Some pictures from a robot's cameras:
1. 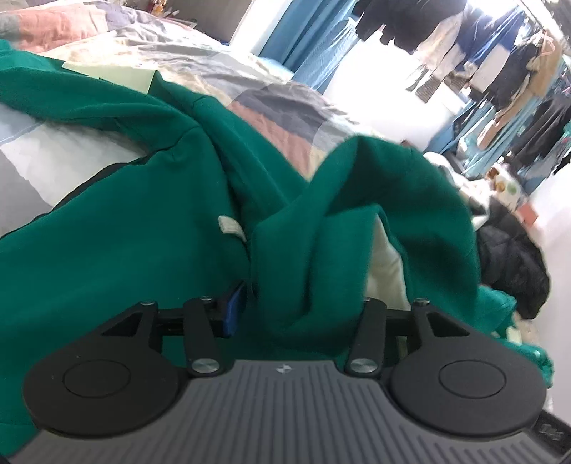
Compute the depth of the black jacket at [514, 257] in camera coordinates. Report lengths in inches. 21.4
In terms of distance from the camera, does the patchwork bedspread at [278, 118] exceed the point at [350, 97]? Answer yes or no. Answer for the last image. No.
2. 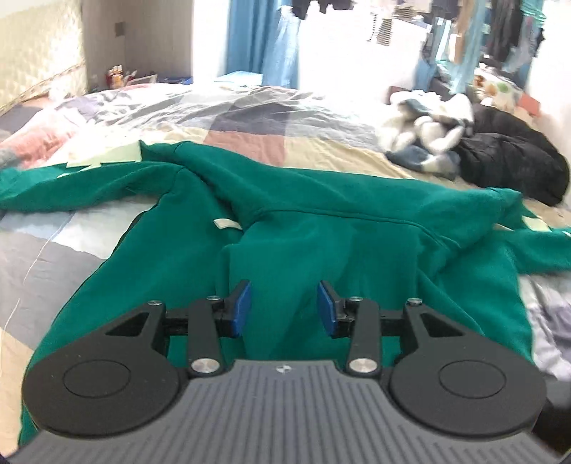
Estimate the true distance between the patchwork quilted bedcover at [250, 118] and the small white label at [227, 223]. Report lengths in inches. 17.6
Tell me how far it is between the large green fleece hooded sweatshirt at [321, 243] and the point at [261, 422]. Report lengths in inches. 10.7
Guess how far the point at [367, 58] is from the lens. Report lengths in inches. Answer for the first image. 71.5
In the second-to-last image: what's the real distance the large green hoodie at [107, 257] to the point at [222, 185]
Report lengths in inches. 5.3
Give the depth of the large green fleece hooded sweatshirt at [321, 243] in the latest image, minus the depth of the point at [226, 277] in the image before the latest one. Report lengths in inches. 3.9
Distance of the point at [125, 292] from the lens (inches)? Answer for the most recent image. 10.0
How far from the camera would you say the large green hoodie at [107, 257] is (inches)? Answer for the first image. 6.5
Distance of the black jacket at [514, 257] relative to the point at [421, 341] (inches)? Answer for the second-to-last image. 30.3
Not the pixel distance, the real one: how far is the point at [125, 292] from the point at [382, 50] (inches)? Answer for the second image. 99.9
